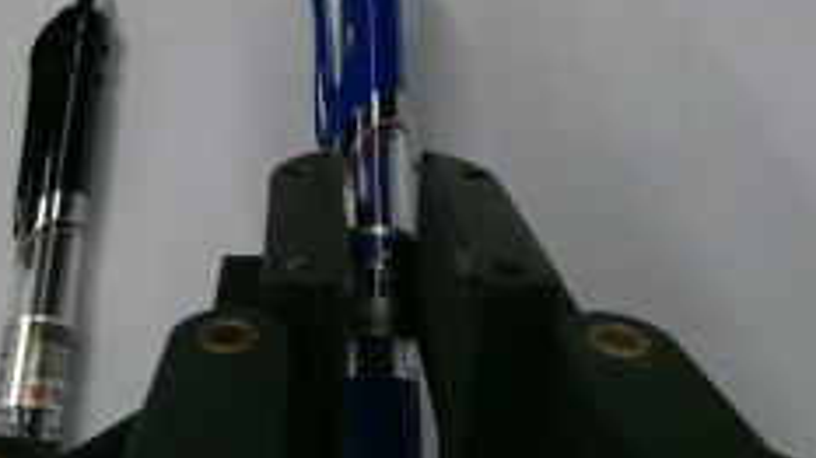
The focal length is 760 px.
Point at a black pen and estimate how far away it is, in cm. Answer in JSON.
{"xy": [54, 194], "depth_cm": 14.2}
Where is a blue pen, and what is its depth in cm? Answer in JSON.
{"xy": [358, 36], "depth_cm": 10.9}
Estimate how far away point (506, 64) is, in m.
0.151
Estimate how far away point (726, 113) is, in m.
0.140
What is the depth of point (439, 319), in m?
0.081
